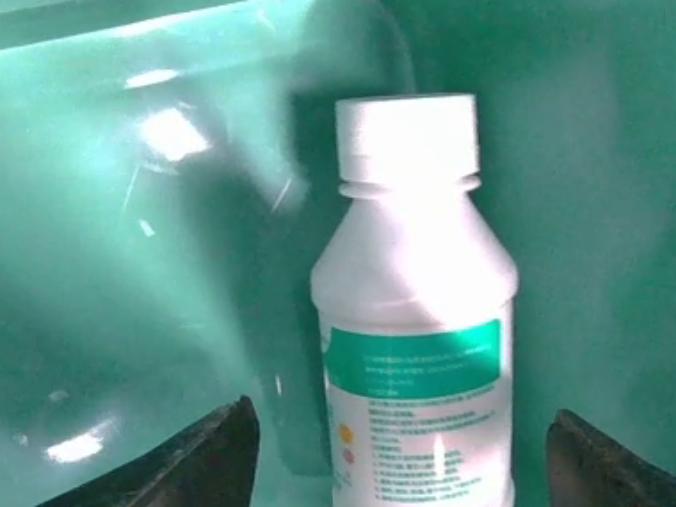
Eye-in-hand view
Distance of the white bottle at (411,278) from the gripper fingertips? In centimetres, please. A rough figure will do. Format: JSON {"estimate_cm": 3}
